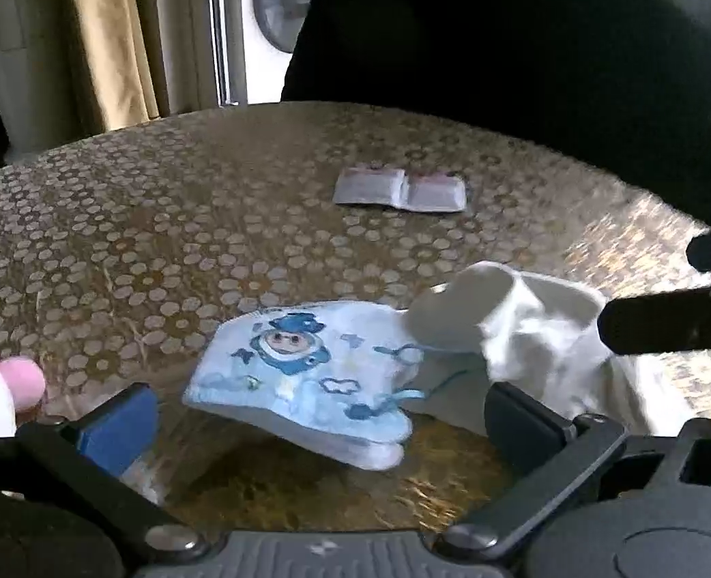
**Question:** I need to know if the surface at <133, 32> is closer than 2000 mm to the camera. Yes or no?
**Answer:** Yes

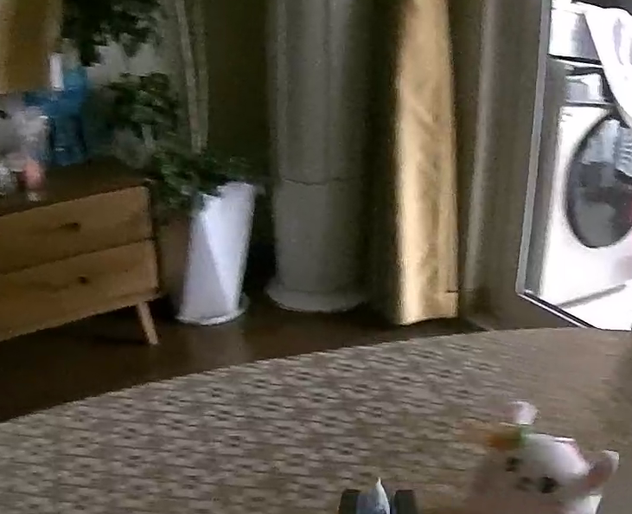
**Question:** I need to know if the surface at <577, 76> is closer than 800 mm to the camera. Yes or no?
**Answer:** No

